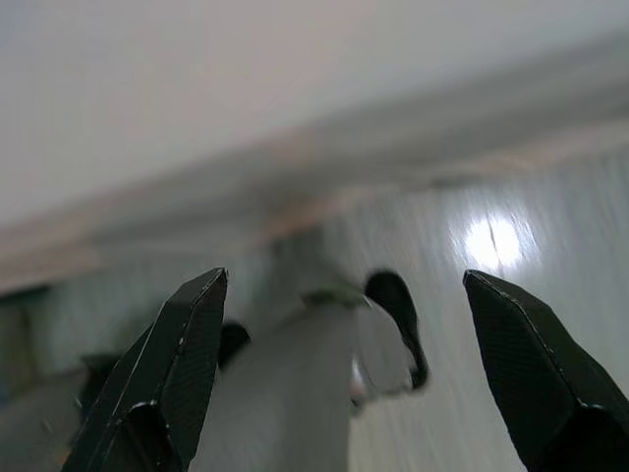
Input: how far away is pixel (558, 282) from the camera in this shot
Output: About 591 mm.
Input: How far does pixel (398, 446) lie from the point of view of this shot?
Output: About 620 mm from the camera.
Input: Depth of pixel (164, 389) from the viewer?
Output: Depth: 68 mm.
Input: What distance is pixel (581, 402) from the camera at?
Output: Pixel (581, 402) sits about 65 mm away.
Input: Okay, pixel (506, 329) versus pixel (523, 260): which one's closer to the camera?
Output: Pixel (506, 329), it seems.
